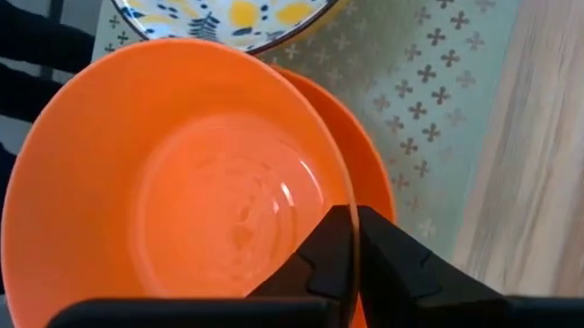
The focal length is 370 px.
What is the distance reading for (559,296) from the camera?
0.248 m

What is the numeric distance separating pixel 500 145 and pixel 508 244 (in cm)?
7.3

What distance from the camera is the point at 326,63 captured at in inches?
12.30

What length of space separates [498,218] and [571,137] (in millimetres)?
76

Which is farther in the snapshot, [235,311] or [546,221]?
[546,221]

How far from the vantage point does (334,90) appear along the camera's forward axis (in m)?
0.310

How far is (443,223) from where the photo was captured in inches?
10.93

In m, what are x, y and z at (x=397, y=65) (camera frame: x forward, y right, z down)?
(0.290, 0.084, -0.078)

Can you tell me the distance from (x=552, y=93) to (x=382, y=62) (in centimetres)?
12.5

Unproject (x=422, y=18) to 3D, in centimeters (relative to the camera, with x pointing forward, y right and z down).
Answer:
(28.2, 10.2, -11.4)

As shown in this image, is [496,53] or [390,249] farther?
[496,53]

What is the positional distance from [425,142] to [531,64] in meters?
0.093

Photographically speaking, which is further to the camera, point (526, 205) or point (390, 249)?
point (526, 205)

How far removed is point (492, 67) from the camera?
26.3 centimetres

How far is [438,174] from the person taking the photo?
27.9cm

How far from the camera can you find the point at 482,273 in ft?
0.877

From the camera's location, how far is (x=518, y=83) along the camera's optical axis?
256 millimetres
